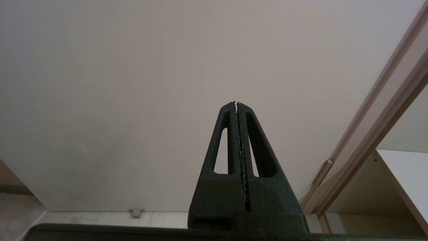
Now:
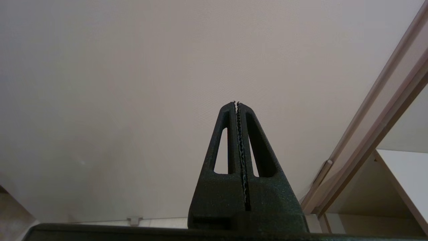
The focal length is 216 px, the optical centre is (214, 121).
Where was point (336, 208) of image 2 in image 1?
[336, 208]
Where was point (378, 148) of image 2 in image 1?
[377, 148]
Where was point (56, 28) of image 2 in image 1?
[59, 27]
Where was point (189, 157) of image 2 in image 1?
[190, 156]
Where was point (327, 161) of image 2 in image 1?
[327, 161]
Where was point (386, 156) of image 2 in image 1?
[385, 156]
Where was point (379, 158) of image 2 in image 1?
[379, 158]
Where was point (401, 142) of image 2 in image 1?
[401, 142]
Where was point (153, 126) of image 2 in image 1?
[155, 124]
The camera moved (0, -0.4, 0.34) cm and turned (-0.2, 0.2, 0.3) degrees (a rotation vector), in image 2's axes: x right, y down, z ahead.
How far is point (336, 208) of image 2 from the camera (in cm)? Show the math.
Match in image 1: (336, 208)
Lens distortion: small
Without the rotation = (336, 208) rotated by (0.2, -0.2, -0.3) degrees = (335, 206)
Disparity in y = 206 - 208 = -2 px, too small to triangulate
Depth: about 78.6 cm
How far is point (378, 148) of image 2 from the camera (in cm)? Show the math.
Match in image 1: (377, 148)
Lens distortion: small
Without the rotation = (377, 148) rotated by (0.2, -0.2, -0.3) degrees = (376, 146)
Disparity in x = 376 - 378 = -2 px, too small to triangulate
Depth: about 56.3 cm
